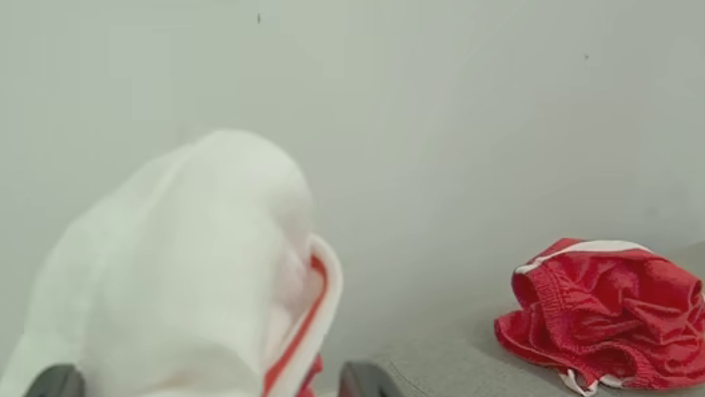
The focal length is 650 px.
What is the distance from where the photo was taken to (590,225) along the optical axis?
127.0 cm

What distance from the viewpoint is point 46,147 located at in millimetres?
598

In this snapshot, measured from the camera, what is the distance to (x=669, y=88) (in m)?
1.254

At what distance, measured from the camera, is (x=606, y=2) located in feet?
3.478

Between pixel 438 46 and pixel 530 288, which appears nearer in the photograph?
pixel 530 288

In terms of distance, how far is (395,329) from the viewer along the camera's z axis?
3.371ft

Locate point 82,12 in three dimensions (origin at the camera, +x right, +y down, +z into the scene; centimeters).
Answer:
(-24.1, -16.9, 59.0)

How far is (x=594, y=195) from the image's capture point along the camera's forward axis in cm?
123.7

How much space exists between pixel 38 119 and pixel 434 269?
0.640 metres

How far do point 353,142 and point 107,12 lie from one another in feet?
1.131

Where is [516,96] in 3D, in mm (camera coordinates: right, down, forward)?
(216, -132, 1012)

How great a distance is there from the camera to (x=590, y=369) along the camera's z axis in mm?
597

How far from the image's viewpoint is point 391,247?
3.156 feet

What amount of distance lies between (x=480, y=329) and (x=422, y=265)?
33.9cm

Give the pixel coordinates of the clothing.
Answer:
[168, 261]

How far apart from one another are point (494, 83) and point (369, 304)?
336 mm

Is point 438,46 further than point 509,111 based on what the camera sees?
No

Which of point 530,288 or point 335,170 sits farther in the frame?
point 335,170
